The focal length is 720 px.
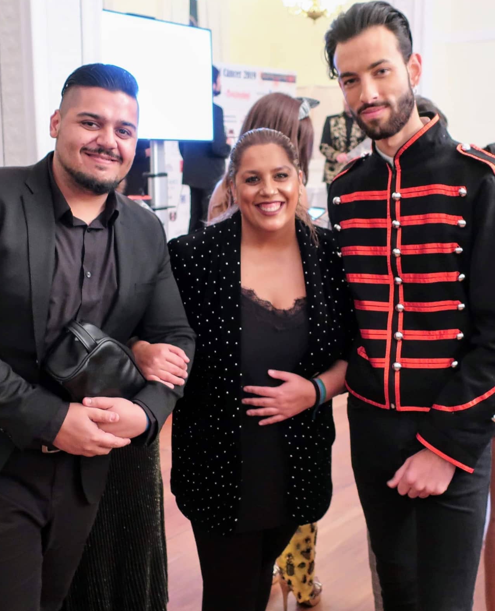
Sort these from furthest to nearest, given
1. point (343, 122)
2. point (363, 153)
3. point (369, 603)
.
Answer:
1. point (343, 122)
2. point (369, 603)
3. point (363, 153)

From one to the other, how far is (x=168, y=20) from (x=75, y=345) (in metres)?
8.48

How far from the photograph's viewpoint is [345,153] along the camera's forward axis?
5520 mm

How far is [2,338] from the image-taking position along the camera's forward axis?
1490 millimetres

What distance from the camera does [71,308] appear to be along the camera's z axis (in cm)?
154

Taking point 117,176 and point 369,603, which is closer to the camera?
point 117,176

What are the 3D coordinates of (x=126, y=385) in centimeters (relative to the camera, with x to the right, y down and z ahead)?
(-26, 18, 158)

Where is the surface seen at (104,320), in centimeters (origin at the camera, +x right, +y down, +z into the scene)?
(-32, 3, 160)

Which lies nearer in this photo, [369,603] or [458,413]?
[458,413]

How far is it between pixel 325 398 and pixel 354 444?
0.15 m

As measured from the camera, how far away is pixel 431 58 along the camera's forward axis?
397cm

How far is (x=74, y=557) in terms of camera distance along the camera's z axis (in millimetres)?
1704

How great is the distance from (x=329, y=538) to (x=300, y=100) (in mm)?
1839

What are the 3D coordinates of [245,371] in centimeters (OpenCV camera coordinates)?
(-1, 16, 179)

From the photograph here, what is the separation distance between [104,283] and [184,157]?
11.6ft

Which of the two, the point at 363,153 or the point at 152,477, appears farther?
the point at 152,477

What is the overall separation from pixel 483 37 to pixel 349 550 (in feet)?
9.97

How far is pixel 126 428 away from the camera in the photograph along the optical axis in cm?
154

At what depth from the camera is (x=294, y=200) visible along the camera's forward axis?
71.3 inches

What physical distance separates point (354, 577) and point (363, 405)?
4.67 feet

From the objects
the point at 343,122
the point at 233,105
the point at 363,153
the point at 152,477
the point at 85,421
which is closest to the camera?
the point at 85,421

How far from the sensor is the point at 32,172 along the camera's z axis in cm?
156

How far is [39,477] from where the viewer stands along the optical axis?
1.56 m
